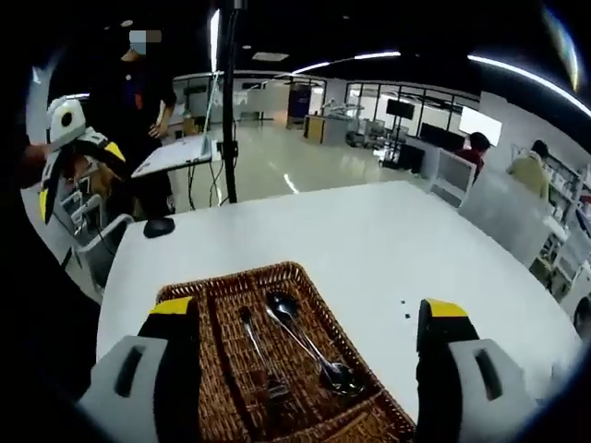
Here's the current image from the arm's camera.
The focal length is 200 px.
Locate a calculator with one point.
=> I can't answer that: there isn't a calculator in the photo.
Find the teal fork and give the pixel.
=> I can't spot any teal fork.
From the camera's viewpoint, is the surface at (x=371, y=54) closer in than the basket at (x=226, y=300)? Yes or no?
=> no
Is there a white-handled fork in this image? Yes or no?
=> no
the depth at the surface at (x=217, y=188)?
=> 2613 mm
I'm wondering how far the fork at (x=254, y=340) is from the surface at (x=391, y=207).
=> 590 mm
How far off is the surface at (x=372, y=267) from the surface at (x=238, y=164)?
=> 3600 mm
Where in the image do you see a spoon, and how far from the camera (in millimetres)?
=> (x=304, y=341), 244 mm
